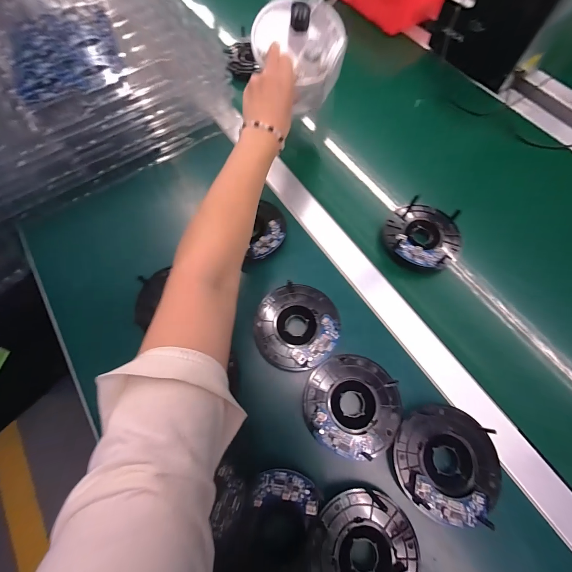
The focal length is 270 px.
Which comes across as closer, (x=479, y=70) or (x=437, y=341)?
(x=437, y=341)

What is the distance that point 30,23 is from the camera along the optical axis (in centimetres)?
42.3

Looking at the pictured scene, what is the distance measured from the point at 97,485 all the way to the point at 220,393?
7.3cm

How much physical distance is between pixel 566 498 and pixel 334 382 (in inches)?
10.22

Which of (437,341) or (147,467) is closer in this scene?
(147,467)

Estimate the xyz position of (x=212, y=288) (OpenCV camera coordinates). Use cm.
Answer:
(-5.9, 0.2, 22.3)

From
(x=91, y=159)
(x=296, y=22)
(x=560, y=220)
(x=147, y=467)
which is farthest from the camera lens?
(x=560, y=220)

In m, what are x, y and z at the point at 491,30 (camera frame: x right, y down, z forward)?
(0.337, -0.418, 0.450)

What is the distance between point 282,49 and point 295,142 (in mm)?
149

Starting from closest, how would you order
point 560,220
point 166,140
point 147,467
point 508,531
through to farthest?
point 147,467
point 508,531
point 166,140
point 560,220

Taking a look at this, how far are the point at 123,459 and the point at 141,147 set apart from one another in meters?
0.446

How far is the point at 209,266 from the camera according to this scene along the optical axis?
0.226 m

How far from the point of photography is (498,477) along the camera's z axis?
10.74 inches

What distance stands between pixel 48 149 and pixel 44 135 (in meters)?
0.017

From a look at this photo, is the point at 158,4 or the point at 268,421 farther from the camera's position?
the point at 158,4

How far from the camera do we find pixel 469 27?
471 millimetres

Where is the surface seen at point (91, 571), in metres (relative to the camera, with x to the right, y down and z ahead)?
(-0.083, 0.122, 0.117)

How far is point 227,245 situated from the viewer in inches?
9.52

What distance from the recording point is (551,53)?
91.0 centimetres

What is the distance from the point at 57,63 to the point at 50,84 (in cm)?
4.6

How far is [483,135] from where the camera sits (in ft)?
1.787

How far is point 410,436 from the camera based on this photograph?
0.948 ft

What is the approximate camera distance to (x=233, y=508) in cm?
25.7
